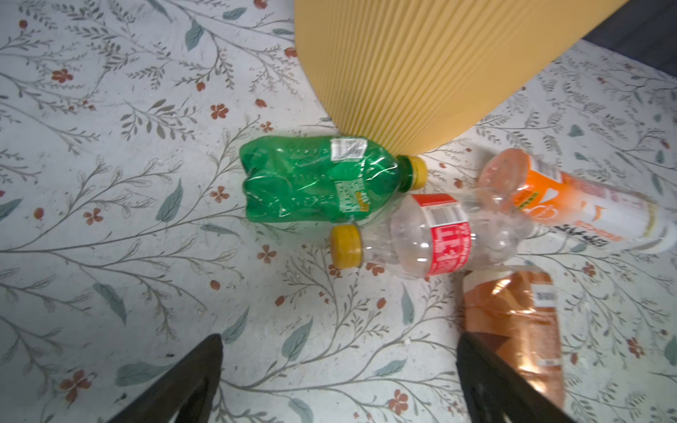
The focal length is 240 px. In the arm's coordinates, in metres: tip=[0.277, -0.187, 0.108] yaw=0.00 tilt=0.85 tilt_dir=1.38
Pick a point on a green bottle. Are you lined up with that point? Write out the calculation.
Green bottle: pixel (315, 179)
Going straight down, the gripper lands at: (309, 330)
Error right in the image ≈ -0.004 m
Error up in the image ≈ 0.100 m
Image right, in the arm's axes = (cos(yaw), sin(yaw)) = (cos(0.00), sin(0.00)) = (1.000, 0.000)
Image up, in the arm's axes = (-sin(yaw), cos(yaw)) = (0.000, 1.000)
Move = error right * image right + error up * image up = -0.004 * (1.000, 0.000) + 0.100 * (0.000, 1.000) = (-0.004, 0.100) m
Target = tip + move = (0.277, -0.187) + (-0.004, 0.100) = (0.273, -0.087) m
Distance to move = sqrt((-0.004)^2 + 0.100^2) = 0.100 m
Lined up (within 0.02 m)? 0.100 >= 0.02, so no
